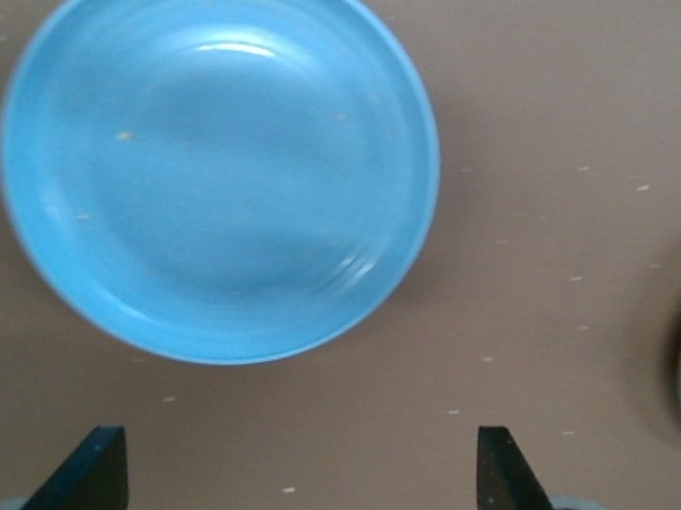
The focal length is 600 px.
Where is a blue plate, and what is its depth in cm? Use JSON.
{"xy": [217, 154], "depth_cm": 29.2}
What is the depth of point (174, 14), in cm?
26.3
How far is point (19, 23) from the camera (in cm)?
26.6
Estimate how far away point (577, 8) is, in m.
0.297
